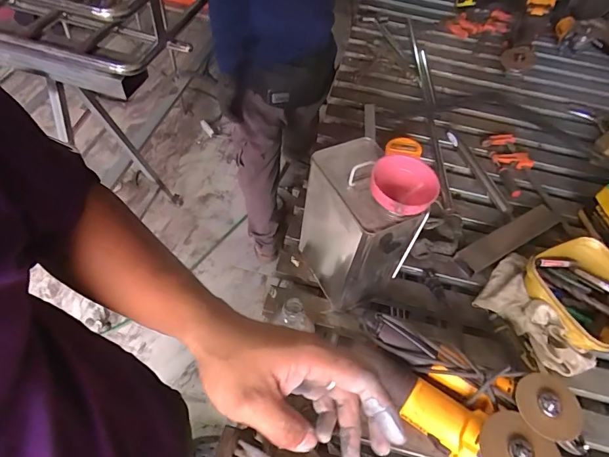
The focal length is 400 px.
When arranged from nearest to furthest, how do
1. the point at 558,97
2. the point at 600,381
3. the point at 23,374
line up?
the point at 23,374 → the point at 600,381 → the point at 558,97

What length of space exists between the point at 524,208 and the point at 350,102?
46.9cm

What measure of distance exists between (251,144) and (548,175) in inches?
35.50

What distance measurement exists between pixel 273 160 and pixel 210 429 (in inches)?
36.83

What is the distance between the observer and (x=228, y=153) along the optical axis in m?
2.084

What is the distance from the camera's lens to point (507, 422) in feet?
1.674

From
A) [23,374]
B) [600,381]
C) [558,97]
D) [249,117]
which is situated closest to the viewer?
[23,374]

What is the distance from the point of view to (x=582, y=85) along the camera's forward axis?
1116 mm

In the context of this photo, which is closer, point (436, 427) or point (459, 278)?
point (436, 427)

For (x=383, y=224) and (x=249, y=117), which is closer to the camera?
(x=383, y=224)

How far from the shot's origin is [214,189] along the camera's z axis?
6.304 ft

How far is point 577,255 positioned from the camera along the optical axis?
698 millimetres

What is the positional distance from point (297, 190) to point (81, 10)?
52.10 inches

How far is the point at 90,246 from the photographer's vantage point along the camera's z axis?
36.0cm

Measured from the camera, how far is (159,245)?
40.5 centimetres

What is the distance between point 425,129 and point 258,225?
794mm

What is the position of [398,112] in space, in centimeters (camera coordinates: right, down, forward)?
(23.1, -28.4, 97.9)

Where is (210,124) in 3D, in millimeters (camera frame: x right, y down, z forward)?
(-512, -566, 2174)

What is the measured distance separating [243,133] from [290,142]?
0.500 metres

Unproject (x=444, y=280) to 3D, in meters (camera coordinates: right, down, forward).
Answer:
(0.261, 0.097, 0.744)

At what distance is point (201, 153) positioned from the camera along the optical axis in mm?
2035

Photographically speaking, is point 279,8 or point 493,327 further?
point 279,8

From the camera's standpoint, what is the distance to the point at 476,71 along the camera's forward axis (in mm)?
1118
